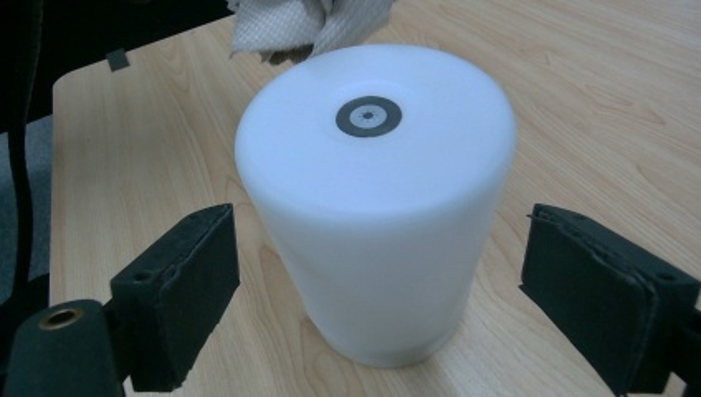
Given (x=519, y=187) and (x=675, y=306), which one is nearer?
(x=675, y=306)

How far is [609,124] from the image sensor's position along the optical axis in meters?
0.256

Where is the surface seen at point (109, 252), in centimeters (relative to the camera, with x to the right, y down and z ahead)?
(-16.1, 3.6, 24.0)

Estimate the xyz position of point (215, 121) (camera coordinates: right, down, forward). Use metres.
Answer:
(-0.118, -0.067, 0.316)

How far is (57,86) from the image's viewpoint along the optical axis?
398 millimetres

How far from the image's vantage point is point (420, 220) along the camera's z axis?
88 millimetres

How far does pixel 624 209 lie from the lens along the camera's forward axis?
8.32 inches

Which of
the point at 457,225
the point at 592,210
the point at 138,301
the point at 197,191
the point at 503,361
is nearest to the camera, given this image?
the point at 138,301

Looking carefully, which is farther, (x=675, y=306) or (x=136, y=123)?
(x=136, y=123)

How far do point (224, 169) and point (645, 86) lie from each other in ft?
1.091

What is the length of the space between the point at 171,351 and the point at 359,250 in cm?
4.7

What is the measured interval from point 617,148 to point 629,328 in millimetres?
226

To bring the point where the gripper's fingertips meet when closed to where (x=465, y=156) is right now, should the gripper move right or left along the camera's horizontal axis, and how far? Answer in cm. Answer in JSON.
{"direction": "right", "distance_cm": 2.2}

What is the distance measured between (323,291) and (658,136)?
26.2cm

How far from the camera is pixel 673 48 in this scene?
302 millimetres

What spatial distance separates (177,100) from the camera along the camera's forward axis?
0.348m

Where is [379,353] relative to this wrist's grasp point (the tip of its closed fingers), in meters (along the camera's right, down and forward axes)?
(0.004, 0.061, 0.045)

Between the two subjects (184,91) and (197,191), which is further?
(184,91)

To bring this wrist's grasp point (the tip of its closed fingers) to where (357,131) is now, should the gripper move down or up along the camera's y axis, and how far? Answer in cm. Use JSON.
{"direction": "up", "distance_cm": 2.6}

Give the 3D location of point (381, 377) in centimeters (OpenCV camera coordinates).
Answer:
(1.5, 8.6, 17.0)

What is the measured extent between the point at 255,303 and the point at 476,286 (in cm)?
12.3

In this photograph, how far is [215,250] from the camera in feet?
0.265

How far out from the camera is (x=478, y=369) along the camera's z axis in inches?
6.58

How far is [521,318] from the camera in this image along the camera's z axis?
0.179m

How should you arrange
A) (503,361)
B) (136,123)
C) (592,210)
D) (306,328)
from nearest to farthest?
(503,361), (306,328), (592,210), (136,123)

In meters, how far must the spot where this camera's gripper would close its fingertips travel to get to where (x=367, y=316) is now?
0.038

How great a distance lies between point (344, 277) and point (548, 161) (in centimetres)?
19.7
